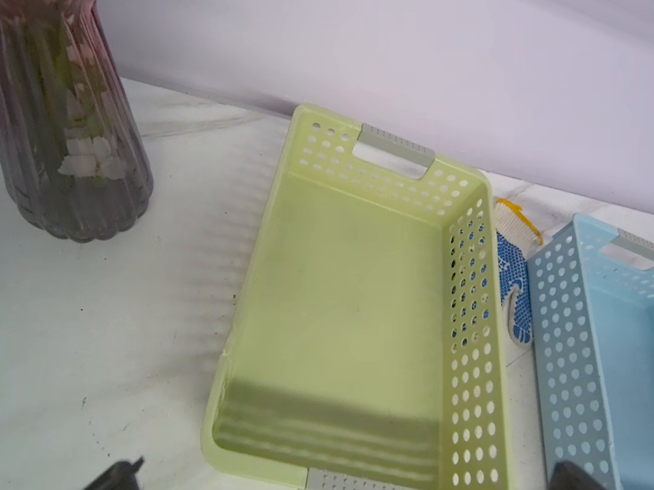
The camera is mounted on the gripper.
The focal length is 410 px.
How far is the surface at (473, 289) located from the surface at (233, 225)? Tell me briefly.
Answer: Straight line: 23.6 centimeters.
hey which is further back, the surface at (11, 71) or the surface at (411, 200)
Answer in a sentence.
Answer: I'd go with the surface at (411, 200).
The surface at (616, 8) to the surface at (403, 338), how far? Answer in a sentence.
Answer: I'd say 37.7 centimeters.
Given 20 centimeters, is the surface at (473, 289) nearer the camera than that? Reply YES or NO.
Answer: NO
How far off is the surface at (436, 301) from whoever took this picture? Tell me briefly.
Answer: 42.0 centimeters, roughly.
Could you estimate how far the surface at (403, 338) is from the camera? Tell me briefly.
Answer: Close to 38.8 centimeters.
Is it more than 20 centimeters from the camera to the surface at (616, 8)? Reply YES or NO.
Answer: YES
